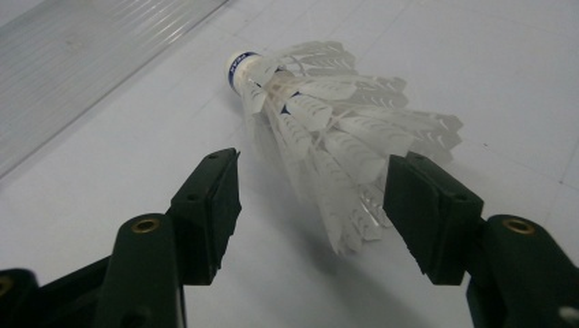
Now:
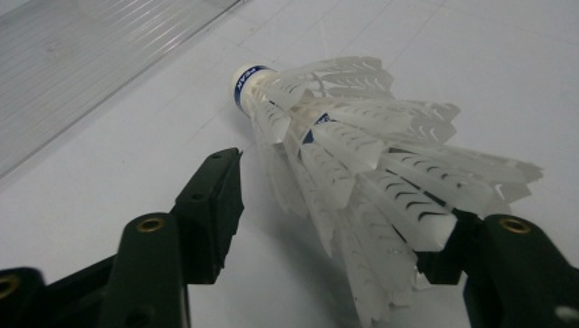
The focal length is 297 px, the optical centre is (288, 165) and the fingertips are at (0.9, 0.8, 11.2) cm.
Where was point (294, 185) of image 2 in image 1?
[275, 149]
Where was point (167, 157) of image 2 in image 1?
[173, 134]
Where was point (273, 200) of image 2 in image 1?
[259, 161]
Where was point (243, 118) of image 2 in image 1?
[237, 98]
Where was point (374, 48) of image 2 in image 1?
[355, 34]
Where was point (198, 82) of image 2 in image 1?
[199, 68]
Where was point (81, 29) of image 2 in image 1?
[95, 23]
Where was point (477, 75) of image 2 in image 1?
[444, 56]
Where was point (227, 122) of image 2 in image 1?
[224, 102]
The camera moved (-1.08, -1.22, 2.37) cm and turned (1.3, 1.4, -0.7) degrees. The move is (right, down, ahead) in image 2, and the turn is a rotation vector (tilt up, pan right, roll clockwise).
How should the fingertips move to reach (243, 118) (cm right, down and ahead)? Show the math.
Match in image 1: (237, 98)
Lens distortion: small
Without the rotation = (237, 98) rotated by (-1.3, -1.4, 0.7) degrees = (231, 104)
Shift in y = 104 - 118 = -14 px
Pixels from centre = 104 - 165 = -61 px
Depth = (focal length * move down - pixels from centre * move ahead) / shift = (297 * (-1.22) - (-61) * 2.37) / (-14) = (-362.34 - (-144.57)) / (-14) = -217.77 / (-14) = 15.6 cm
Right of the camera = (x - centre x) * depth / focal length = (243 - 288) * 15.6 / 297 = -2.4 cm
Down from the camera = (y - centre y) * depth / focal length = (118 - 165) * 15.6 / 297 = -2.5 cm
Offset = (right, down, depth) - fingertips = (-2.4, -2.5, 15.6) - (0.9, 0.8, 11.2) = (-3.3, -3.3, 4.4) cm
If I closed now, would that point be between the fingertips? no
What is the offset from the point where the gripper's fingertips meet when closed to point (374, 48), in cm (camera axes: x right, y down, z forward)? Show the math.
Match in image 1: (355, 34)
Lens distortion: small
Without the rotation = (355, 34) rotated by (-1.3, -1.4, 0.7) degrees = (348, 43)
Shift in x = 348 - 374 = -26 px
Pixels from centre = 348 - 288 = 60 px
Depth = (focal length * move right - pixels from centre * move ahead) / shift = (297 * (-1.08) - 60 * 2.37) / (-26) = (-320.76 - 142.2) / (-26) = -462.96 / (-26) = 17.8 cm
Right of the camera = (x - centre x) * depth / focal length = (374 - 288) * 17.8 / 297 = 5.2 cm
Down from the camera = (y - centre y) * depth / focal length = (48 - 165) * 17.8 / 297 = -7.0 cm
Offset = (right, down, depth) - fingertips = (5.2, -7.0, 17.8) - (0.9, 0.8, 11.2) = (4.3, -7.8, 6.6) cm
If I closed now, would that point be between the fingertips? no
